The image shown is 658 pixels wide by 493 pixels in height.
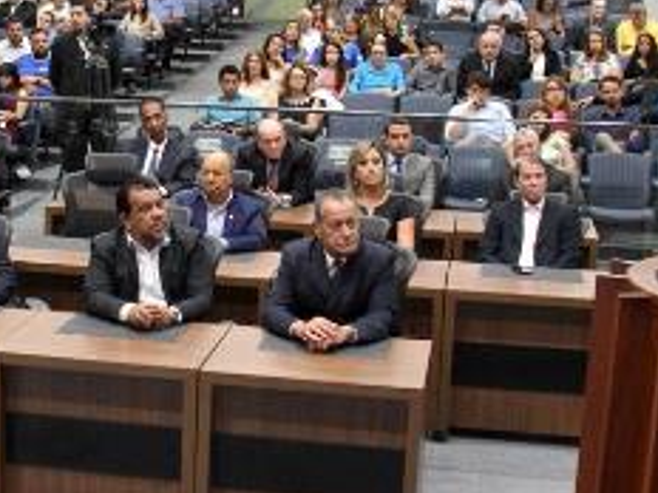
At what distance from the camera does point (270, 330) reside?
5387mm

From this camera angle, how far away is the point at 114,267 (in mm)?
5648

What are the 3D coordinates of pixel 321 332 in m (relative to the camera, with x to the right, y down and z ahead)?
(-0.03, 0.29, 5.09)

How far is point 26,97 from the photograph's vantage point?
30.0 feet

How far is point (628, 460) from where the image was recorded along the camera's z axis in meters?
2.74

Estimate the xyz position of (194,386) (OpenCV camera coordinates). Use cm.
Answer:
(-44, 46, 493)

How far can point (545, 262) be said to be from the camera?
7154 millimetres

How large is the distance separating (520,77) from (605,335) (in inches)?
384

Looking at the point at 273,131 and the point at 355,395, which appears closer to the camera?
the point at 355,395

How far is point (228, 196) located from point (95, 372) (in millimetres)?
2094

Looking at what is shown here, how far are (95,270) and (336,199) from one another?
37.6 inches

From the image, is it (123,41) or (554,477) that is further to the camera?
(123,41)

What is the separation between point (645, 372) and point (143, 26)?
39.3 feet

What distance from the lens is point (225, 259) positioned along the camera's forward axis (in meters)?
6.71

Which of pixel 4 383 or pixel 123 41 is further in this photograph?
pixel 123 41

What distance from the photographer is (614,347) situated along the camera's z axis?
2.76 meters

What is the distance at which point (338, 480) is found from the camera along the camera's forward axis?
4.99 m

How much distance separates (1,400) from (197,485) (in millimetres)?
736

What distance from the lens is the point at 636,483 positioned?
8.92ft

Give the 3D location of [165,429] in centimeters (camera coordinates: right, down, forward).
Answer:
(-55, 62, 505)

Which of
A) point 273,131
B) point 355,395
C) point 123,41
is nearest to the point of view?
point 355,395

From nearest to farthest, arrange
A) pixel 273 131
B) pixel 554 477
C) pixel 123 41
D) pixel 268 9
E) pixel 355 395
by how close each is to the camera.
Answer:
pixel 355 395 < pixel 554 477 < pixel 273 131 < pixel 123 41 < pixel 268 9

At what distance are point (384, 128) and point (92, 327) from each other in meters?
3.91
